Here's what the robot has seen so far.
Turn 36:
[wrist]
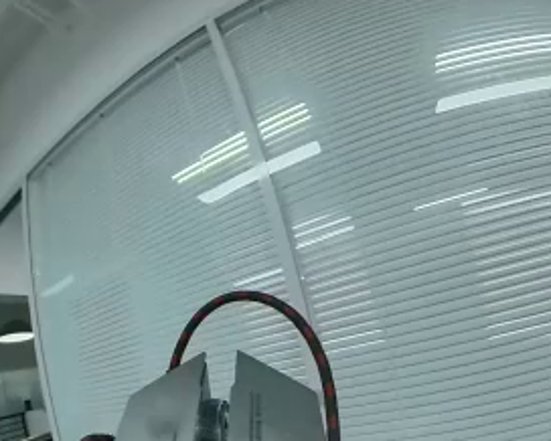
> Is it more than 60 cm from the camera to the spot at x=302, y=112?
yep
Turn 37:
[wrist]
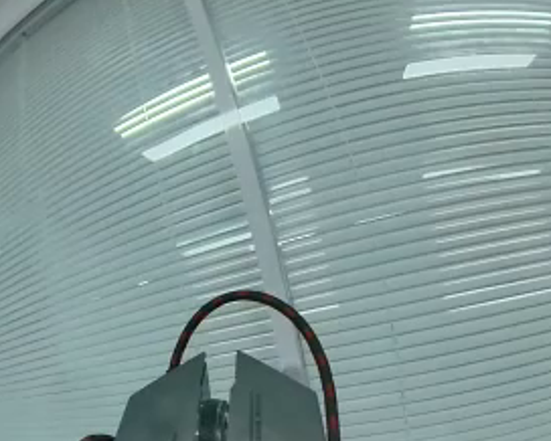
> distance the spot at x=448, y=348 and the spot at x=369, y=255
21.1 cm
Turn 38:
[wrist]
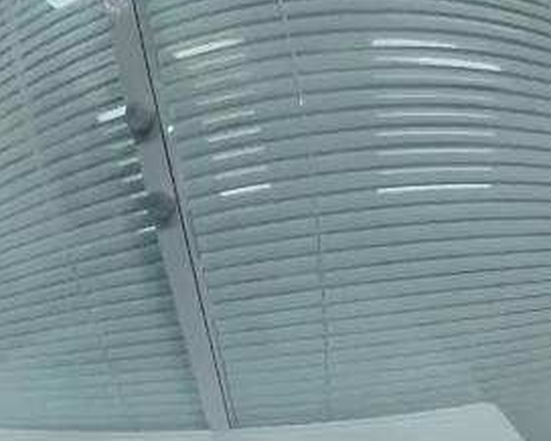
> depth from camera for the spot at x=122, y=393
41.0 cm
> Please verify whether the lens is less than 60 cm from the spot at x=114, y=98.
yep
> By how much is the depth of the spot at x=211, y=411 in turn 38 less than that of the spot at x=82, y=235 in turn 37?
24.1 cm
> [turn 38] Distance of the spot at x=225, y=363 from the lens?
40.4 cm
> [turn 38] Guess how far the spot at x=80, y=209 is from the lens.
38.3 cm
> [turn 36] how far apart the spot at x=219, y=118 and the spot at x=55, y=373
122.2 cm
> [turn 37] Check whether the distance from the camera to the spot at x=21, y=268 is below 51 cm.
nope
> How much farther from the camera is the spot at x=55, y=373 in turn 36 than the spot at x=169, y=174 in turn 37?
34.7 cm
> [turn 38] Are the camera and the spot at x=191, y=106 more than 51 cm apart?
nope
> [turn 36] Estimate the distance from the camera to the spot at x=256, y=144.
95.1 cm
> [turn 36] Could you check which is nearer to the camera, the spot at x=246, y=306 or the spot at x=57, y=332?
the spot at x=246, y=306
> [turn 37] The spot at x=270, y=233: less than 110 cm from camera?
yep
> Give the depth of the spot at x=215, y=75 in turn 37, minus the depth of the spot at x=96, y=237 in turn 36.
-41.6 cm
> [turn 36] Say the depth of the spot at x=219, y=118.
103.3 cm
